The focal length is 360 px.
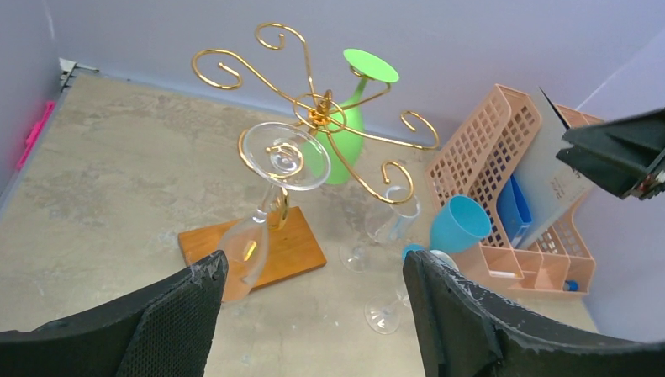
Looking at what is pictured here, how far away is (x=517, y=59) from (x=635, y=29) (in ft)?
0.868

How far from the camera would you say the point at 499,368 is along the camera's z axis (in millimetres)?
72

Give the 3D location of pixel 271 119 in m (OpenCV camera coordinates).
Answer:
(-0.135, -0.155, 0.818)

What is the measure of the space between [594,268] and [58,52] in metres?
1.249

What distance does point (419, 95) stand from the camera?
867 mm

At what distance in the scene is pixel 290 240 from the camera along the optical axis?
0.617 m

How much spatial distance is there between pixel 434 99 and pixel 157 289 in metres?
0.870

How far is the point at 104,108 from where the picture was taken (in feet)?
2.214

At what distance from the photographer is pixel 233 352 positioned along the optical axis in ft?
1.633

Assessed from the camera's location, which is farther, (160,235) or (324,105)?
(160,235)

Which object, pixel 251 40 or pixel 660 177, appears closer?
pixel 660 177

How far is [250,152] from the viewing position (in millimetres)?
270

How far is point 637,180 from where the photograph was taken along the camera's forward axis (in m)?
0.339

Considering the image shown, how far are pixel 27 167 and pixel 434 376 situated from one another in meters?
0.669

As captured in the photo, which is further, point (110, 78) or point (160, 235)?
point (110, 78)

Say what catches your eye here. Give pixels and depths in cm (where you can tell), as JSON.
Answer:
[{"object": "clear wine glass", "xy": [251, 235]}, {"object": "pale sheet", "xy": [546, 172], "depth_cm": 65.5}]

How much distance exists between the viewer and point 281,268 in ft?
1.903

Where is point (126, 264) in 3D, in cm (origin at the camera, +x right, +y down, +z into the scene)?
(-29.5, 10.9, 52.0)
